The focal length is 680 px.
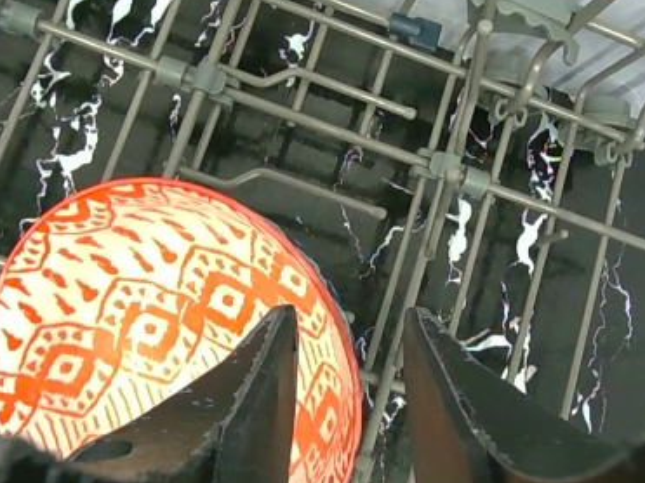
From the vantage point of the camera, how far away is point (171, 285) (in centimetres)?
18.4

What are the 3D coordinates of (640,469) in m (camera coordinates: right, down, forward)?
(0.016, 0.011, 0.033)

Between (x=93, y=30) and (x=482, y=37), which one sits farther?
(x=93, y=30)

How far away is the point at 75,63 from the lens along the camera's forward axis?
0.980 ft

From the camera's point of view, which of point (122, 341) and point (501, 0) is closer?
point (122, 341)

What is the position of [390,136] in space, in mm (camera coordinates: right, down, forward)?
(31, -48, 312)

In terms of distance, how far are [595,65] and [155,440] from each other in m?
0.26

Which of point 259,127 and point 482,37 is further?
point 259,127

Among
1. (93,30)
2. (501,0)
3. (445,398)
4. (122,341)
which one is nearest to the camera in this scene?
(445,398)

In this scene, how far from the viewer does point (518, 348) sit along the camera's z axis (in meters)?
0.30

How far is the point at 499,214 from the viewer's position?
31.5 cm

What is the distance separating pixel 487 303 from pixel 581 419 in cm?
6.9

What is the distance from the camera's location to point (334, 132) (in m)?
0.27

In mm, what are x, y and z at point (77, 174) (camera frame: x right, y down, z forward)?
(-104, -28, 292)

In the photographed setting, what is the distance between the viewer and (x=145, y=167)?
11.70 inches

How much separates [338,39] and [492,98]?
0.08 metres

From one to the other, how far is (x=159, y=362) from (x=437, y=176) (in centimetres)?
13.9

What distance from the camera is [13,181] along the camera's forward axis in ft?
0.94

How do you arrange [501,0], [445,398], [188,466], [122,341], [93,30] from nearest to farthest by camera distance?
[188,466] → [445,398] → [122,341] → [501,0] → [93,30]

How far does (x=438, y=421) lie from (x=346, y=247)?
0.22 metres

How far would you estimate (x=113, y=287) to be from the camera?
186 mm

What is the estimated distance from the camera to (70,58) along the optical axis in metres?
0.30

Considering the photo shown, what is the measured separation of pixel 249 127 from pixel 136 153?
0.05m
